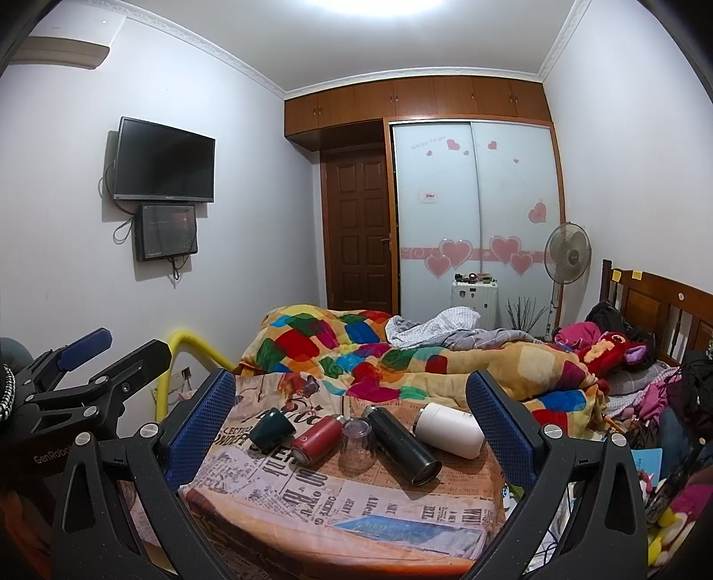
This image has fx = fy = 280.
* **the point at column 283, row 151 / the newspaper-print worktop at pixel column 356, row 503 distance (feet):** 9.5
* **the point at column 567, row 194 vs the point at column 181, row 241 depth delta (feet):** 1.1
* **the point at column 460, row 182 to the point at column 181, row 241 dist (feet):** 7.2
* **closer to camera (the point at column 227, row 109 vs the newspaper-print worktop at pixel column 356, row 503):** newspaper-print worktop at pixel column 356, row 503
